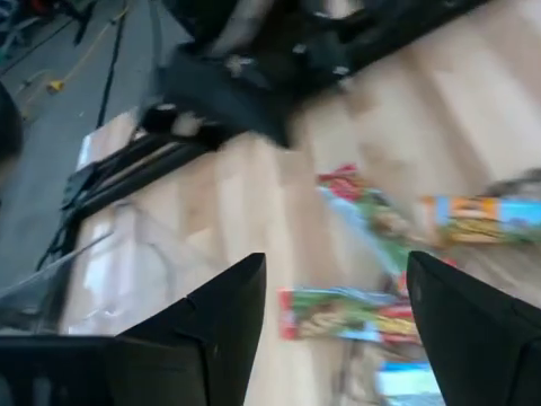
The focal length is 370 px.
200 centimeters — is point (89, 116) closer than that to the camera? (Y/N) N
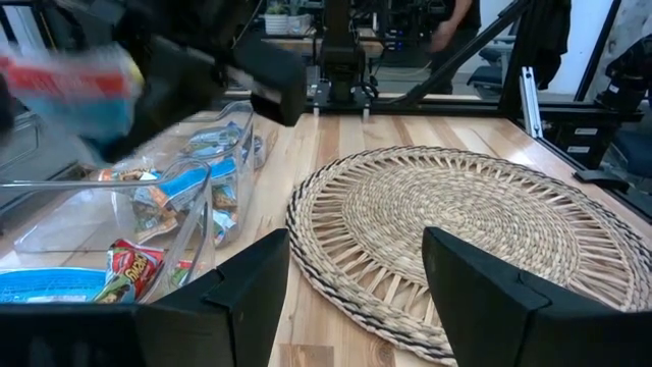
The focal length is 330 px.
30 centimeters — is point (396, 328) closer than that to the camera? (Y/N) Y
